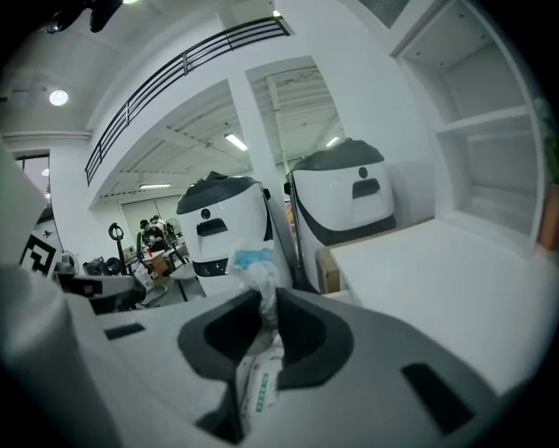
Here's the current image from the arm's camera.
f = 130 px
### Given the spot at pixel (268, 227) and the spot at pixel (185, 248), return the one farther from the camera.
The spot at pixel (185, 248)

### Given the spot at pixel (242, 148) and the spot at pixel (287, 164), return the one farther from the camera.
The spot at pixel (287, 164)

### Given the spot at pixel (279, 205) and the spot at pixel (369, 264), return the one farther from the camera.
The spot at pixel (279, 205)

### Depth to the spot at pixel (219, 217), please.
61 cm

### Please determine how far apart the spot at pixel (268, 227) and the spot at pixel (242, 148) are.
314 cm

